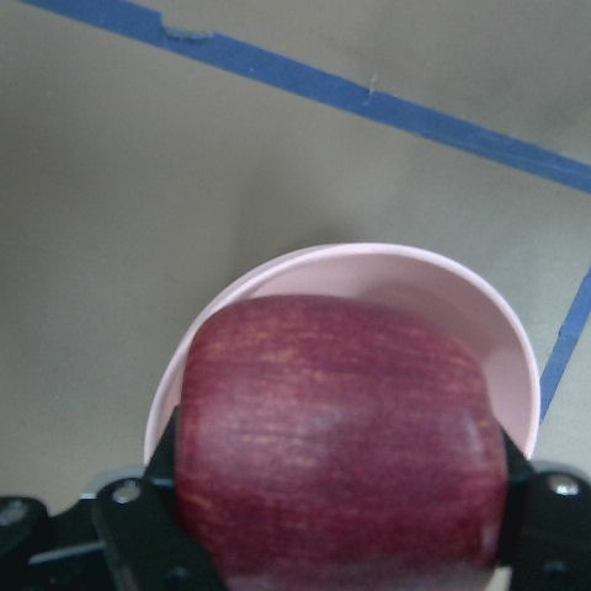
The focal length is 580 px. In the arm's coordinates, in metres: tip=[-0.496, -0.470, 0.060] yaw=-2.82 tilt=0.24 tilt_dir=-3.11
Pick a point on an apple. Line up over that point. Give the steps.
Apple: at (340, 461)
Spot straight below the gripper: (327, 433)
Offset right in the image ≈ -0.011 m (as if seen from straight overhead; perspective puts the point's pixel right of the landing spot)
Offset up in the image ≈ 0.022 m (as if seen from straight overhead; perspective puts the point's pixel below the landing spot)
Image right, in the arm's axes = (cos(yaw), sin(yaw)) = (cos(-2.82), sin(-2.82)) = (-0.949, -0.316)
Image up, in the arm's axes = (-sin(yaw), cos(yaw)) = (0.316, -0.949)
Move = offset right * image right + offset up * image up = -0.011 * (-0.949, -0.316) + 0.022 * (0.316, -0.949) = (0.017, -0.017) m
Target = tip + move = (-0.496, -0.470) + (0.017, -0.017) = (-0.479, -0.487) m
Distance to move = sqrt(0.017^2 + (-0.017)^2) = 0.024 m
Lined up before the move (within 0.02 m)? 0.024 >= 0.02, so no
